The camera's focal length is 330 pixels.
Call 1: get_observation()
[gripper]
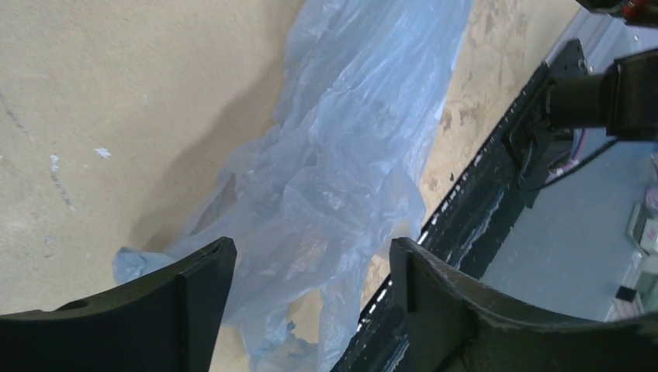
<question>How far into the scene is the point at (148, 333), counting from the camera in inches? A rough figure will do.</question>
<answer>~3 inches</answer>
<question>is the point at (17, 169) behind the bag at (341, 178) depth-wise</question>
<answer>No</answer>
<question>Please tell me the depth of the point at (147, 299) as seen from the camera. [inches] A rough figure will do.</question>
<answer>~3 inches</answer>
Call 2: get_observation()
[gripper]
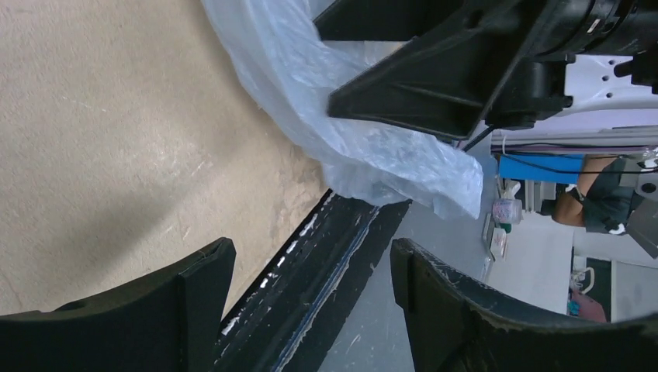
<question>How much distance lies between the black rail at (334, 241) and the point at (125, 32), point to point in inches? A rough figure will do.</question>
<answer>~8 inches</answer>
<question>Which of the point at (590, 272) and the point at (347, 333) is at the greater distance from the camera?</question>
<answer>The point at (590, 272)</answer>
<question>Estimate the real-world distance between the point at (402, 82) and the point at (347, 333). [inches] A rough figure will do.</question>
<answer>~10 inches</answer>
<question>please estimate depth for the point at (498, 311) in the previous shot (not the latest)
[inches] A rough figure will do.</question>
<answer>~3 inches</answer>
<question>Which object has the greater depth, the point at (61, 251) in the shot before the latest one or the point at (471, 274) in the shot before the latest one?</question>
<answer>The point at (471, 274) in the shot before the latest one</answer>
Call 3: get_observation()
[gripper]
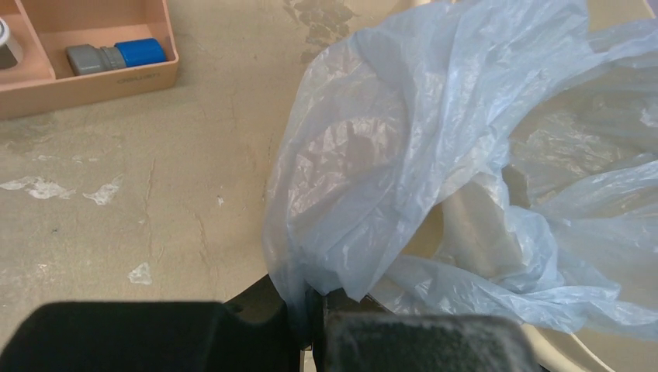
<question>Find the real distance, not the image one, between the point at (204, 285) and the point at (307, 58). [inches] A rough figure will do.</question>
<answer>~10 inches</answer>
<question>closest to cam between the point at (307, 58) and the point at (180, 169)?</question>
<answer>The point at (180, 169)</answer>
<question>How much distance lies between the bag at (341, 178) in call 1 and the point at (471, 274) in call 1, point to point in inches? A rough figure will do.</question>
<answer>~9 inches</answer>
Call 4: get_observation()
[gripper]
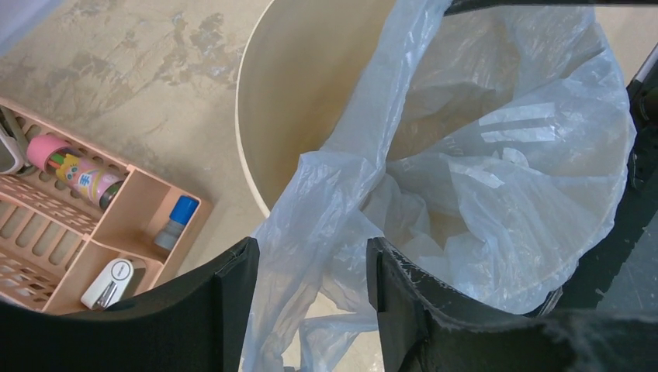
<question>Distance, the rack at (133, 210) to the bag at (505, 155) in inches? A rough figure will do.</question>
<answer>~15 inches</answer>
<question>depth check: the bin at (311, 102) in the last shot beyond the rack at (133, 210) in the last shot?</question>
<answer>No</answer>
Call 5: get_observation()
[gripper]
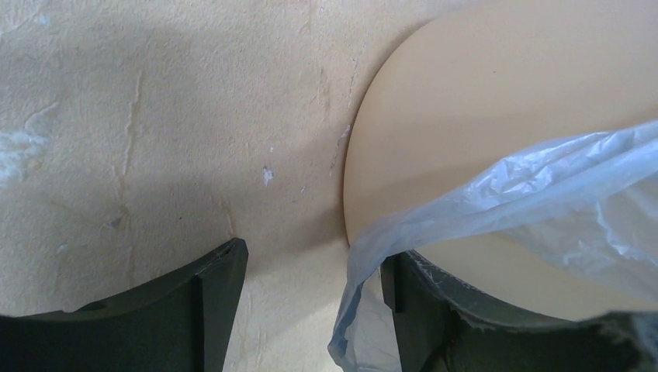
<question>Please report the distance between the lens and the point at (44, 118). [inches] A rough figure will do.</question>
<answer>~4 inches</answer>
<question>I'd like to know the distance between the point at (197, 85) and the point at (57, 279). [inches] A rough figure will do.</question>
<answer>~3 inches</answer>
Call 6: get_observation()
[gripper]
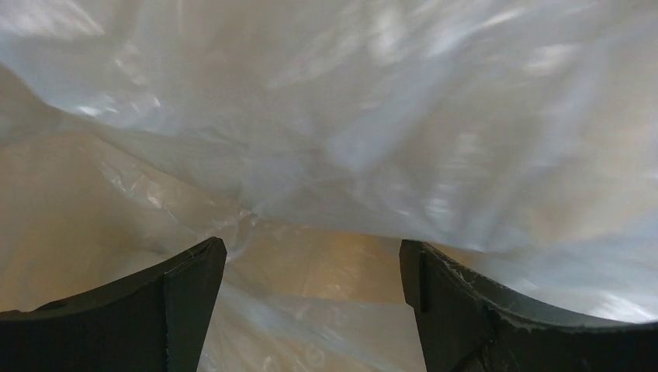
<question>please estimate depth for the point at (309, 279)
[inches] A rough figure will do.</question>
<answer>~7 inches</answer>
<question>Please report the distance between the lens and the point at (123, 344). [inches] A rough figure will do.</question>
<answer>~3 inches</answer>
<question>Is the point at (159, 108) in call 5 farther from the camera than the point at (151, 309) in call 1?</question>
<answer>Yes</answer>
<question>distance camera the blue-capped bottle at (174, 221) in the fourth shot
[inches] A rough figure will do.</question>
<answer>~15 inches</answer>
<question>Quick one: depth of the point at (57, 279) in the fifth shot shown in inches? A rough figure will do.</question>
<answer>~4 inches</answer>
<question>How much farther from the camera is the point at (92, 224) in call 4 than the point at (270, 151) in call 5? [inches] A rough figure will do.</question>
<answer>9 inches</answer>
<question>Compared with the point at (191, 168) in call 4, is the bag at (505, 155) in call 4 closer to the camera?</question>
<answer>Yes</answer>
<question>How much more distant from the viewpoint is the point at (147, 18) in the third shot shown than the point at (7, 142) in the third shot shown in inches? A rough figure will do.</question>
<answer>~2 inches</answer>
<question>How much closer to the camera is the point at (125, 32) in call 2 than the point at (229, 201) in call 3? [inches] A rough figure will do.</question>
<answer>6 inches</answer>
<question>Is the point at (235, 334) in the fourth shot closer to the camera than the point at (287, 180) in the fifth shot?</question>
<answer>Yes</answer>
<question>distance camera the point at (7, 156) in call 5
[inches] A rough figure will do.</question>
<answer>~4 inches</answer>
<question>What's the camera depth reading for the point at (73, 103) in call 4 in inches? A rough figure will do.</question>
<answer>~17 inches</answer>
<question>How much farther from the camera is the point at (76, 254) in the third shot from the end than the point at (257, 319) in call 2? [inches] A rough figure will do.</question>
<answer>7 inches</answer>
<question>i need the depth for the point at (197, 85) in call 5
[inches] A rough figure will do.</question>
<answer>~5 inches</answer>
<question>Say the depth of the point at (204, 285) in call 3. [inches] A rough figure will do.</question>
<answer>~11 inches</answer>
